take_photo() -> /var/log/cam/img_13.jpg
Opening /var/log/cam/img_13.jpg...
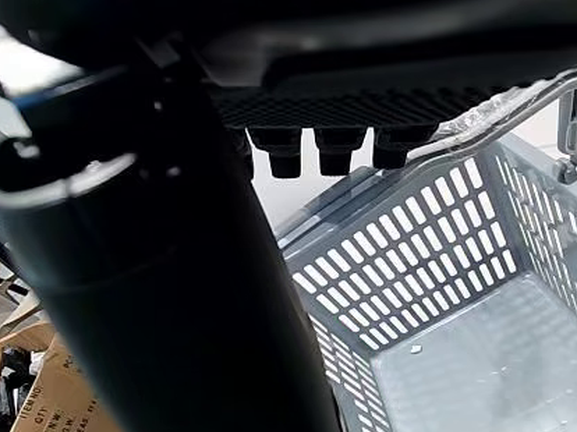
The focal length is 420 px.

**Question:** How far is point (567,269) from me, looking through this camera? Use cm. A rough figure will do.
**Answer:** Estimated at 33 centimetres.

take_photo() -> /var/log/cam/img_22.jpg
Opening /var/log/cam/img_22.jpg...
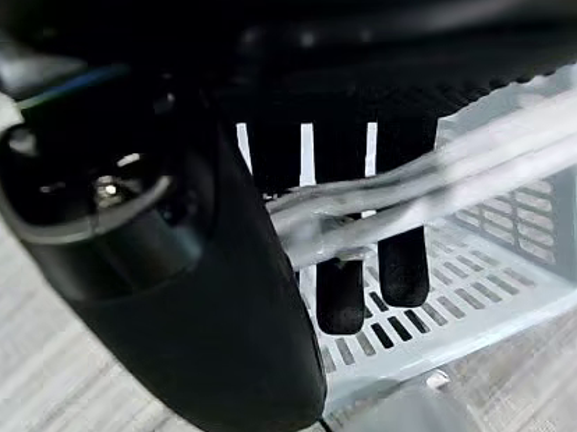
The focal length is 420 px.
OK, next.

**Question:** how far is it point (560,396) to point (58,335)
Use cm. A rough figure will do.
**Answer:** About 77 centimetres, straight-line.

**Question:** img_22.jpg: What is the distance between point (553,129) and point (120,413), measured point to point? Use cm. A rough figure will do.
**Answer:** Just about 68 centimetres.

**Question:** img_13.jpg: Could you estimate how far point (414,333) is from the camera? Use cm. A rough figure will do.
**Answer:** Roughly 48 centimetres.

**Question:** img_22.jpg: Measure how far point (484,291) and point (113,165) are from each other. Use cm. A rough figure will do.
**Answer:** Close to 27 centimetres.

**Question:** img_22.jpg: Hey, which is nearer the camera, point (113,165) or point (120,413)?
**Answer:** Point (113,165) is closer to the camera.

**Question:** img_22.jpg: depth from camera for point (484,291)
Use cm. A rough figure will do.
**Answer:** Point (484,291) sits about 27 centimetres away.

